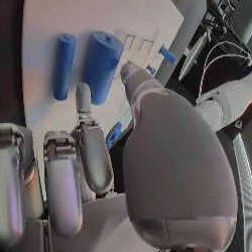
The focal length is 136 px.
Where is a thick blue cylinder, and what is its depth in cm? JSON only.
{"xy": [104, 62], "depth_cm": 12.3}
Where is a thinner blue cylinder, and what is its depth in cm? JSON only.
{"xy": [62, 64], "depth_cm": 10.1}
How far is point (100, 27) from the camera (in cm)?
12.8
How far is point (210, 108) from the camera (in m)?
0.38
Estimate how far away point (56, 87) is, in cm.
11.4
